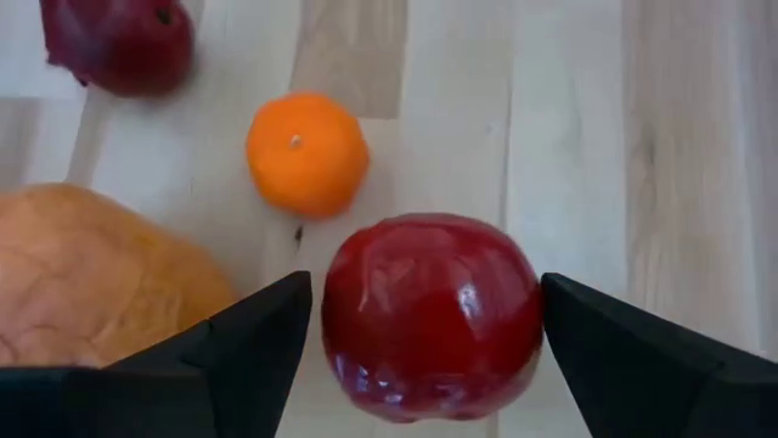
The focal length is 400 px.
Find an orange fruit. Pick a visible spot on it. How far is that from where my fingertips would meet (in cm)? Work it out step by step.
Where the fingertips would meet: at (427, 287), depth ≈ 10.9 cm
Orange fruit: at (306, 147), depth ≈ 12.1 cm
Ahead = object depth − fingertip depth = 12.1 − 10.9 = 1.2 cm
Right of the fingertips ≈ -3.6 cm
Down from the fingertips ≈ -4.1 cm
Distance = √(ahead² + right² + down²) = √(1.2² + (-3.6)² + (-4.1)²) = 5.6 cm
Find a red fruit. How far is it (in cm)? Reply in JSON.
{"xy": [433, 304], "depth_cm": 8.1}
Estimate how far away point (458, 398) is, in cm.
8.1
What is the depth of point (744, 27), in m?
0.15
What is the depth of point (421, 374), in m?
0.08
